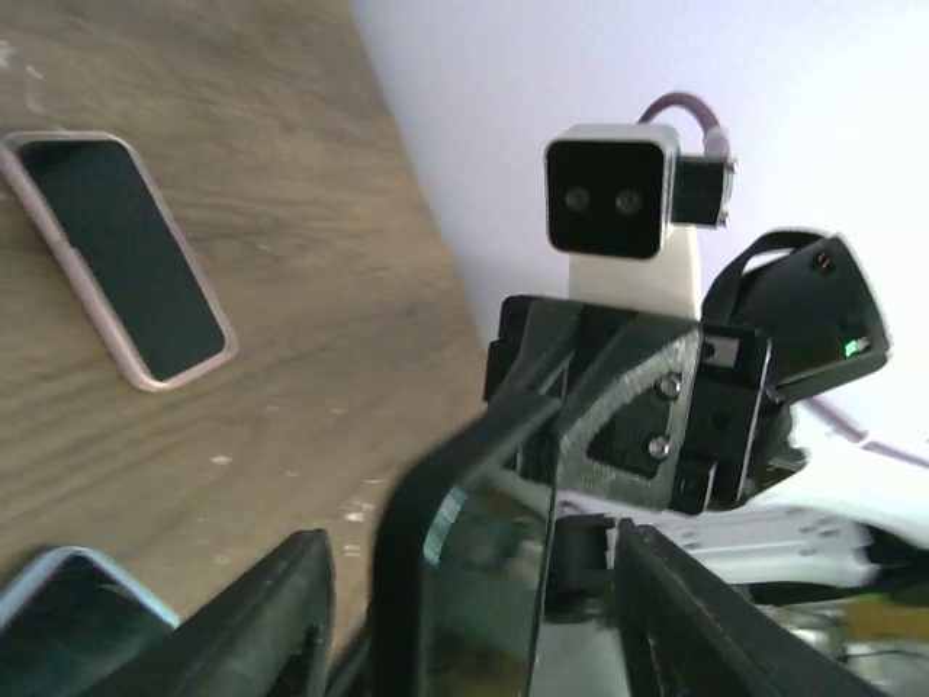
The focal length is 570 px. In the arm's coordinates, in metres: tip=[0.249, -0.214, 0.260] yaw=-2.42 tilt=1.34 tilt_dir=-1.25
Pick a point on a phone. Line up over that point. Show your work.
Phone: pixel (89, 195)
Where the gripper would land: (456, 564)
Offset right in the picture ~ -0.029 m
Offset up in the picture ~ 0.238 m
Picture right, in the arm's axes = (cos(yaw), sin(yaw)) = (cos(-2.42), sin(-2.42)) = (-0.751, -0.661)
Picture up, in the arm's axes = (-sin(yaw), cos(yaw)) = (0.661, -0.751)
Move = offset right * picture right + offset up * picture up = -0.029 * (-0.751, -0.661) + 0.238 * (0.661, -0.751) = (0.179, -0.160) m
New position = tip + move = (0.249, -0.214) + (0.179, -0.160) = (0.428, -0.374) m
Length of the move = sqrt(0.179**2 + (-0.160)**2) = 0.240 m
Lined up to begin with (within 0.02 m)? 0.240 >= 0.02, so no
